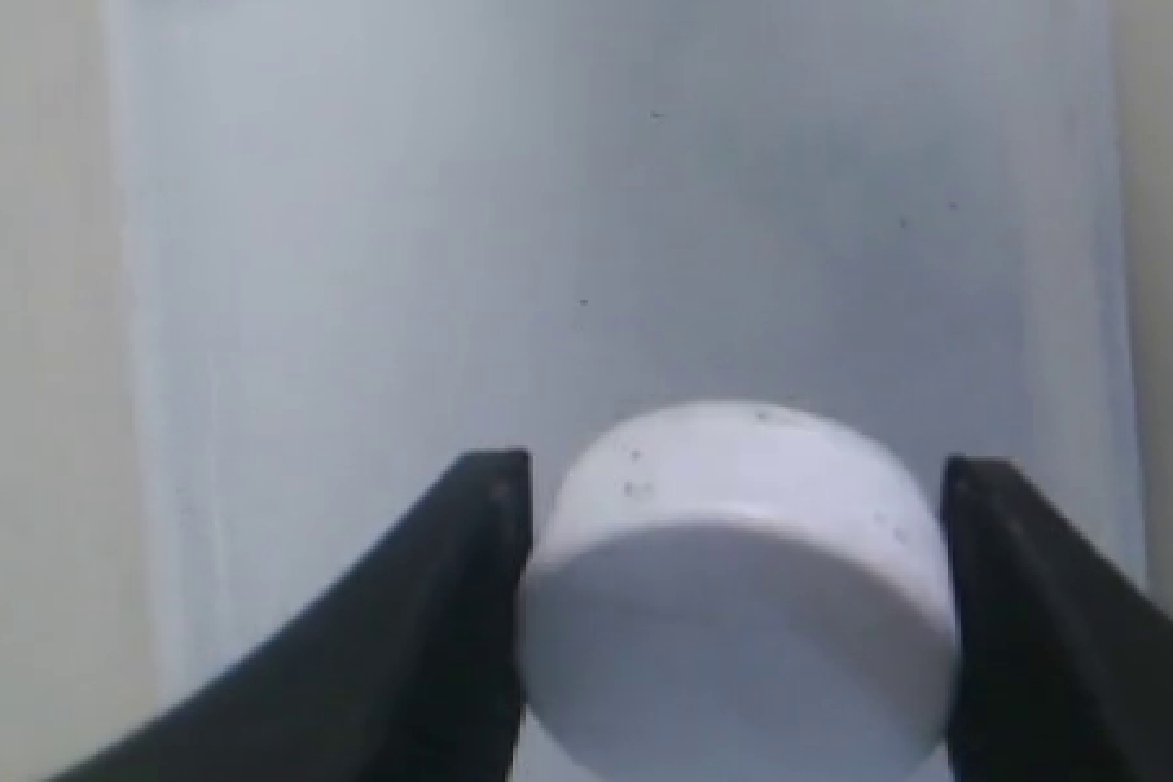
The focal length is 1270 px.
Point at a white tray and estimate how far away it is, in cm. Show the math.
Position in the image: (539, 133)
Edges: (134, 279), (1115, 176)
Apparent span = sqrt((1115 - 134)**2 + (279 - 176)**2) = 986 px
Physical span ~ 19.2 cm
Distance from the camera = focal length * physical span / apparent span = 1270 * 19.2 / 986 = 24.7 cm
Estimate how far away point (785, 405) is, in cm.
25.2
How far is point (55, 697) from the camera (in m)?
0.26
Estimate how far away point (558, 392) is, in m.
0.25
